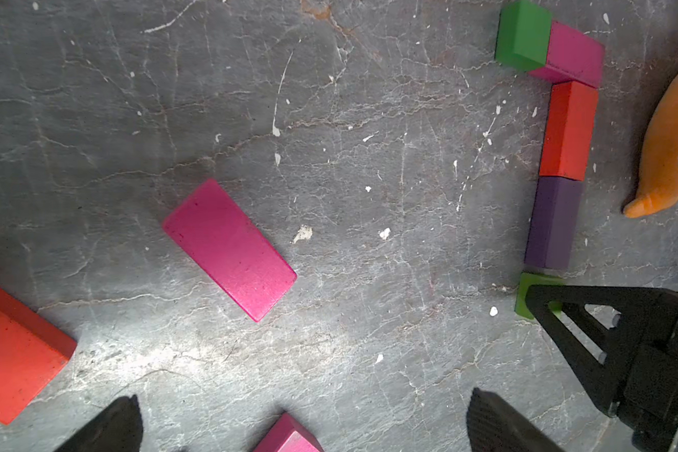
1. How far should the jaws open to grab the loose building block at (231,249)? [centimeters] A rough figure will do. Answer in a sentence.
To grasp the loose building block at (231,249), the gripper must open about 3 cm.
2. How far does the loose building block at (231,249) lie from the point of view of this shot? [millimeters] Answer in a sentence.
The loose building block at (231,249) is at a depth of 151 mm.
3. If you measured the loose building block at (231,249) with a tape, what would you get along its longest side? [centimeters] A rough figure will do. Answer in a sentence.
The estimate for the length of the loose building block at (231,249) is 6 cm.
